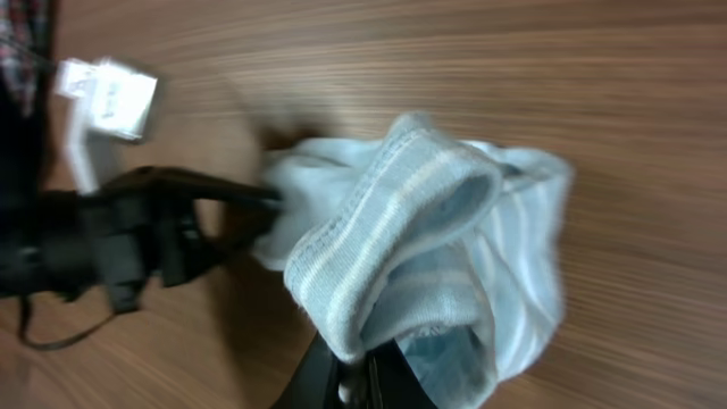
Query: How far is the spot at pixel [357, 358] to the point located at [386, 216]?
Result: The distance of the spot at pixel [357, 358] from the point located at [386, 216] is about 0.030m.
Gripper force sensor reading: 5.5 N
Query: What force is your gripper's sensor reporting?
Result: My gripper's force sensor reads 5.5 N.
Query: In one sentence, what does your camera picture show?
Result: It shows a crumpled, pale-blue striped cloth at my gripper's jaws over a brown wood-grain surface, with a dark device reaching in from the left.
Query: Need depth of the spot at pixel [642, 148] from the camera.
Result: The spot at pixel [642, 148] has a depth from the camera of 0.160m.
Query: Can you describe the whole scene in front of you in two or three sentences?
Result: A crumpled pale-blue cloth with light stripes is bunched up above a brown wood-grain surface, with my dark gripper jaws at its lower edge. On the left, a blurry black device with a pale, bright part on top reaches toward the cloth.
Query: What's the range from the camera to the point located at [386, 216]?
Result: The point located at [386, 216] is at a depth of 0.078m.
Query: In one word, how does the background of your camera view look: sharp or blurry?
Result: Blurry
